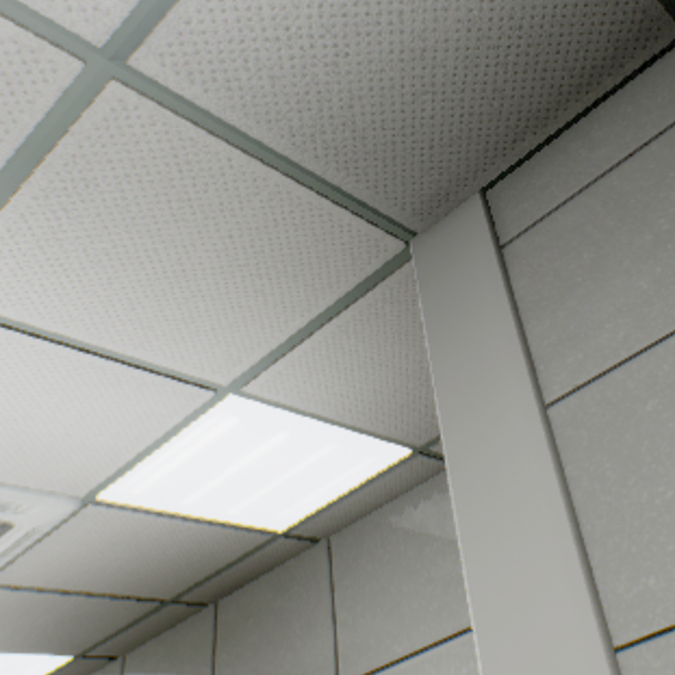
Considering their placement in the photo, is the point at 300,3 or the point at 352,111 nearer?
the point at 300,3

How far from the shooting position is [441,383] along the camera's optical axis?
6.00 ft

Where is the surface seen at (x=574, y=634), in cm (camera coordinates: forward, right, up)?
(135, 45, -54)

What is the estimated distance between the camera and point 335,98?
5.49 feet

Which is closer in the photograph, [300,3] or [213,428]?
[300,3]

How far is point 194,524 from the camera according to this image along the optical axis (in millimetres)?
3695

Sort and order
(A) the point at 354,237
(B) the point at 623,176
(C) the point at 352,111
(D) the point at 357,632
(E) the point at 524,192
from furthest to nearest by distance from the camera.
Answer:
(D) the point at 357,632 → (A) the point at 354,237 → (E) the point at 524,192 → (C) the point at 352,111 → (B) the point at 623,176

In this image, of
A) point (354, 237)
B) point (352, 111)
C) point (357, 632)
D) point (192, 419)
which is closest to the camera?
point (352, 111)

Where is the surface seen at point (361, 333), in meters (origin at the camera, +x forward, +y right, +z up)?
(2.51, 0.10, 0.03)

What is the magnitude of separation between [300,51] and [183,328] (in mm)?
1123

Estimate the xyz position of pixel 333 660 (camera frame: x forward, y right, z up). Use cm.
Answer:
(371, 3, -149)

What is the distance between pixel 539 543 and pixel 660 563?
254 millimetres

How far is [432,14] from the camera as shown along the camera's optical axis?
148 centimetres

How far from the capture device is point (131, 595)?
4.42m

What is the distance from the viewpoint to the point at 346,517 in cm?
384

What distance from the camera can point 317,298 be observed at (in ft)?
7.64

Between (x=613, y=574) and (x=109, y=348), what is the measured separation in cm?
173

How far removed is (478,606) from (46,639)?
12.9 ft

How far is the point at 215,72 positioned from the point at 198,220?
0.50m

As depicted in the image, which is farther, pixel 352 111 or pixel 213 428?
pixel 213 428

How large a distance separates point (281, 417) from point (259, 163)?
1336mm

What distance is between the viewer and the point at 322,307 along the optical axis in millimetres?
2368

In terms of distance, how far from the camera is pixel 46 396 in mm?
2678
